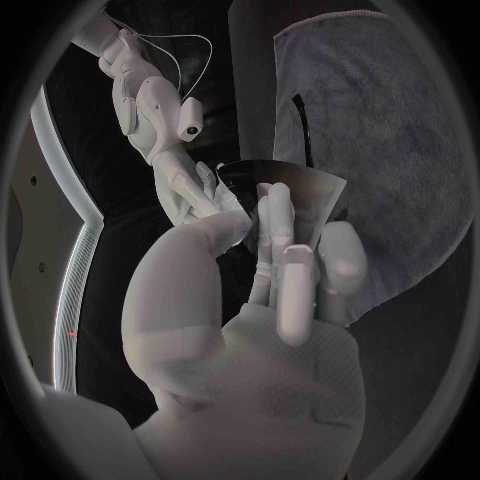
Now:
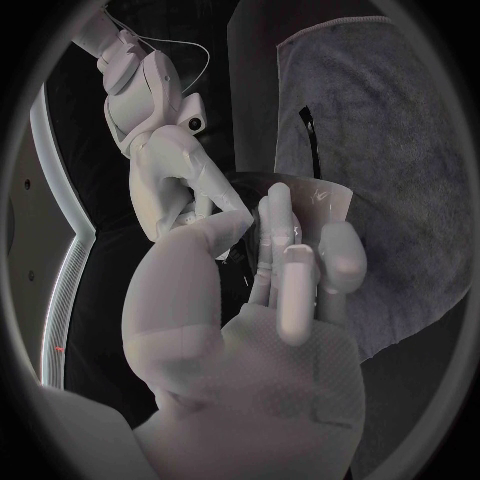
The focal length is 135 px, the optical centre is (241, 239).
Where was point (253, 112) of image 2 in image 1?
[254, 96]
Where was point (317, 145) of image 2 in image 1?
[308, 128]
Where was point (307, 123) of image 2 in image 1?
[299, 108]
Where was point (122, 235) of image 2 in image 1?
[130, 219]
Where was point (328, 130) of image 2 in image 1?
[316, 115]
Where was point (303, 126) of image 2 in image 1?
[296, 111]
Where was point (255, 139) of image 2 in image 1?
[257, 122]
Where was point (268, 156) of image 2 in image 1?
[268, 138]
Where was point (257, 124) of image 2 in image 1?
[258, 108]
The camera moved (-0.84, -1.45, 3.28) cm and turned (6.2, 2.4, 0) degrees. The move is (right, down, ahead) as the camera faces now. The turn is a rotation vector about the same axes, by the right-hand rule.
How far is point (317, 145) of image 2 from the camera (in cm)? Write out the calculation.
Same point in image 1: (308, 128)
Lens distortion: too large to triangulate
Depth by eye: about 14.7 cm
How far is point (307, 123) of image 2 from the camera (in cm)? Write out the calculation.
Same point in image 1: (299, 108)
Lens distortion: too large to triangulate
Depth by eye: about 14.8 cm
